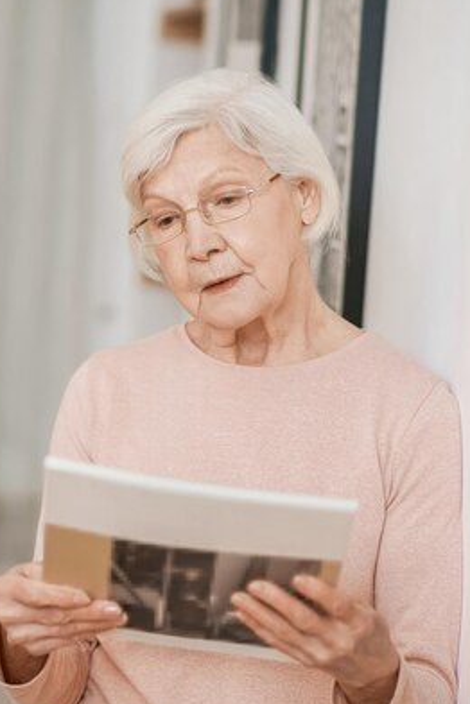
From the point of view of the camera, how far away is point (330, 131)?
1.94 meters

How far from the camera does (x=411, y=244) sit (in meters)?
1.65

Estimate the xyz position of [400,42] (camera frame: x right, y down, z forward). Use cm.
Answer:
(20, -37, 171)

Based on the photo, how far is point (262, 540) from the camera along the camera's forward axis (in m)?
1.16

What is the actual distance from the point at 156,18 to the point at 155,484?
203cm

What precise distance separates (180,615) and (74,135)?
1.75 m

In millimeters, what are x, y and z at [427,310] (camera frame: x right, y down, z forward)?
(212, -45, 1583)

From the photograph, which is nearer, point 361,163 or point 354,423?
point 354,423

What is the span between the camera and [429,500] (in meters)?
1.41

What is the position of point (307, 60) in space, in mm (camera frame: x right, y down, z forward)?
(107, -431, 2113)

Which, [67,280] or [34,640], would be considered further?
[67,280]

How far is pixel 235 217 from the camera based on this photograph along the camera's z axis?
147cm

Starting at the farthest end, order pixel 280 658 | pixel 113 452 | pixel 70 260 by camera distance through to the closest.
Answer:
pixel 70 260 → pixel 113 452 → pixel 280 658

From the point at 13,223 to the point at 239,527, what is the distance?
1791mm

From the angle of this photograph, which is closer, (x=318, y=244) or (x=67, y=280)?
(x=318, y=244)

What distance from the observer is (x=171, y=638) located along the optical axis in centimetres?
130

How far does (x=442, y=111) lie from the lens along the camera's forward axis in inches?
61.0

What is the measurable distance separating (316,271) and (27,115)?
41.1 inches

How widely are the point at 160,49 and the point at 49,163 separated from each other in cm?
38

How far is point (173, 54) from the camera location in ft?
10.0

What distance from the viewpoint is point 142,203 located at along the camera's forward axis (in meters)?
1.55

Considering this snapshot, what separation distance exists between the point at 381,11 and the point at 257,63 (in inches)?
27.7

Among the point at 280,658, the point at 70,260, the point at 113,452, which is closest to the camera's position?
the point at 280,658
